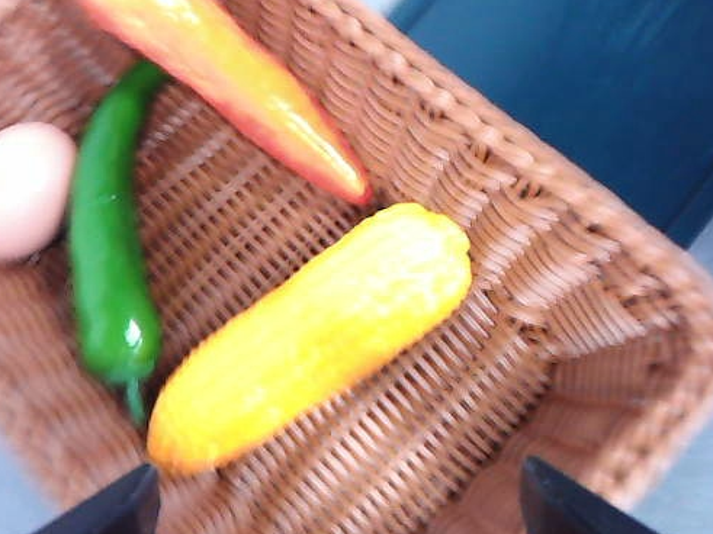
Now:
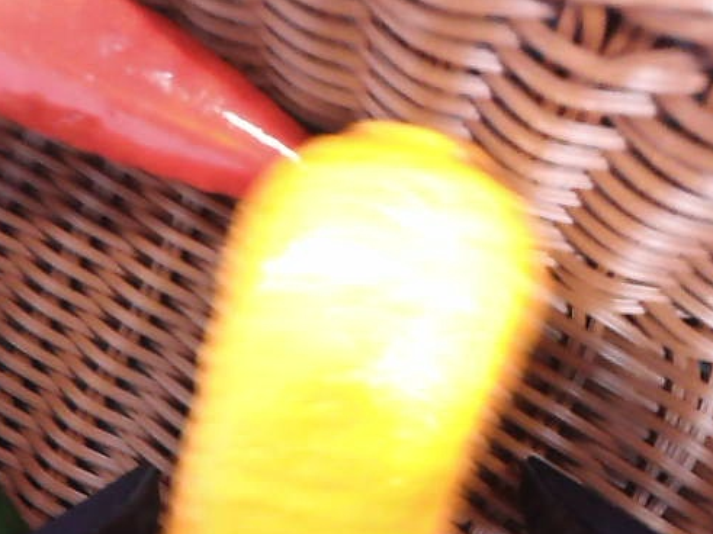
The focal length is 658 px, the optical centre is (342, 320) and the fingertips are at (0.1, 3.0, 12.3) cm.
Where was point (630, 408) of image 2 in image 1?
[477, 333]
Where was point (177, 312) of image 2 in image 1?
[270, 237]
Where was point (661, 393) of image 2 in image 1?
[490, 329]
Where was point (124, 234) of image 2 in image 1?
[255, 193]
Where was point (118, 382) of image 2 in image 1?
[228, 262]
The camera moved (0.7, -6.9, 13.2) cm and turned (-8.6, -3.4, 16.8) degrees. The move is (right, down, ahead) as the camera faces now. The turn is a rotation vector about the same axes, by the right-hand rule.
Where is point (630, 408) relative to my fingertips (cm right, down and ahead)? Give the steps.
In image 1: (477, 333)
Lens distortion: small
Without the rotation = (477, 333) rotated by (8.6, 3.4, -16.8) degrees = (503, 188)
Shift in y = 188 − 408 = -220 px
Pixels from centre = 188 − 320 = -132 px
Depth = (focal length × move down − pixels from centre × move ahead) / shift = (658 × (-6.9) − (-132) × 13.2) / (-220) = (-4540.2 − (-1742.4)) / (-220) = -2797.8 / (-220) = 12.7 cm
Right of the camera = (x − centre x) × depth / focal length = (630 − 342) × 12.7 / 658 = 5.6 cm
Down from the camera = (y − centre y) × depth / focal length = (408 − 320) × 12.7 / 658 = 1.7 cm
From the fingertips = (right, down, depth) − fingertips = (5.6, 1.7, 12.7) − (0.1, 3.0, 12.3) = (5.5, -1.3, 0.4) cm
Would closing now pinch that exact spot? no
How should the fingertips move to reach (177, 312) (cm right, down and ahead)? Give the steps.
In image 1: (270, 237)
Lens distortion: small
Without the rotation = (270, 237) rotated by (8.6, 3.4, -16.8) degrees = (271, 156)
Shift in y = 156 − 312 = -156 px
Pixels from centre = 156 − 320 = -164 px
Depth = (focal length × move down − pixels from centre × move ahead) / shift = (658 × (-6.9) − (-164) × 13.2) / (-156) = (-4540.2 − (-2164.8)) / (-156) = -2375.4 / (-156) = 15.2 cm
Right of the camera = (x − centre x) × depth / focal length = (177 − 342) × 15.2 / 658 = -3.8 cm
Down from the camera = (y − centre y) × depth / focal length = (312 − 320) × 15.2 / 658 = -0.2 cm
From the fingertips = (right, down, depth) − fingertips = (-3.8, -0.2, 15.2) − (0.1, 3.0, 12.3) = (-3.9, -3.2, 2.9) cm
Would closing now pinch that exact spot? no
